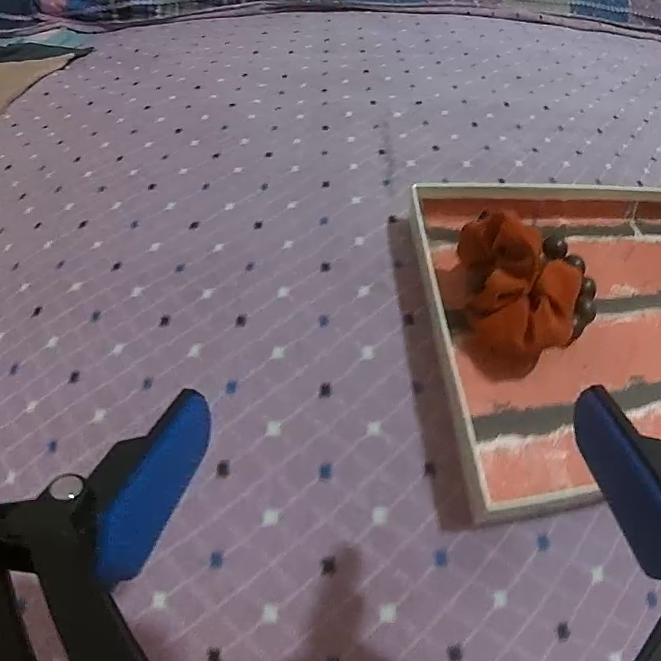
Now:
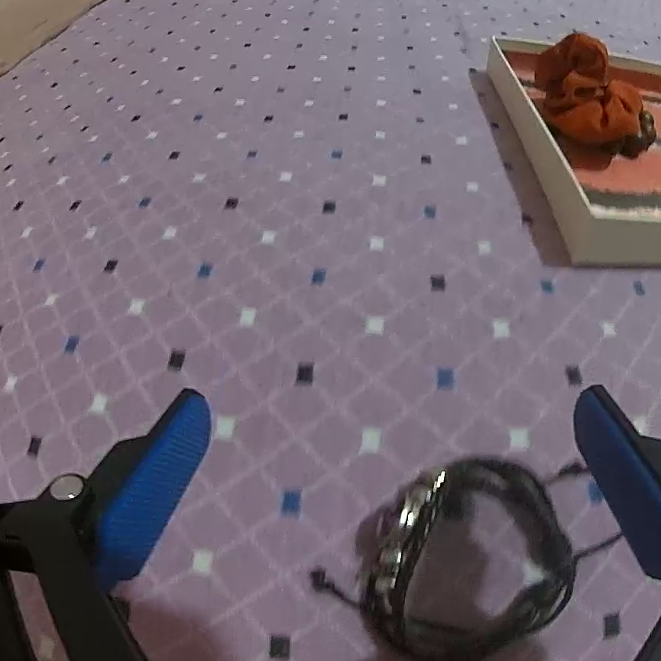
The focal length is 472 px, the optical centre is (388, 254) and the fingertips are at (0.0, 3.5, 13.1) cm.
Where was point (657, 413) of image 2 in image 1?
out of view
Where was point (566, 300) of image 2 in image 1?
[460, 572]
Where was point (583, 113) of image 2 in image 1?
[507, 320]
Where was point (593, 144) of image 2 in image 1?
[515, 354]
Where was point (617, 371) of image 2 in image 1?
[500, 644]
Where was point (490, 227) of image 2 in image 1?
[389, 486]
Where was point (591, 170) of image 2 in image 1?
[513, 378]
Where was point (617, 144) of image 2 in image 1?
[545, 346]
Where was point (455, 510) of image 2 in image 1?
out of view
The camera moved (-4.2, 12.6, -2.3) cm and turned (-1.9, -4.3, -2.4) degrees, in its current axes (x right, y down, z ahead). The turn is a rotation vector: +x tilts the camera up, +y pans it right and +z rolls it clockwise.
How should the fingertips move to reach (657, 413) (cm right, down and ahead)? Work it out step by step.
In image 1: out of view, so can't triangulate
Estimated depth ~ 16.5 cm
Right of the camera ~ 11.2 cm
Down from the camera ~ 6.6 cm
Offset = (right, down, depth) - fingertips = (11.2, 6.6, 16.5) - (0.0, 3.5, 13.1) = (11.2, 3.1, 3.4) cm
Would the fingertips close on that exact spot? no
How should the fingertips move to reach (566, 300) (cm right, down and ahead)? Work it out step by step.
In image 1: (460, 572)
Lens distortion: too large to triangulate
Estimated depth ~ 21.0 cm
Right of the camera ~ 8.4 cm
Down from the camera ~ 2.2 cm
Offset = (right, down, depth) - fingertips = (8.4, 2.2, 21.0) - (0.0, 3.5, 13.1) = (8.4, -1.3, 7.9) cm
Would the fingertips close on that exact spot? no
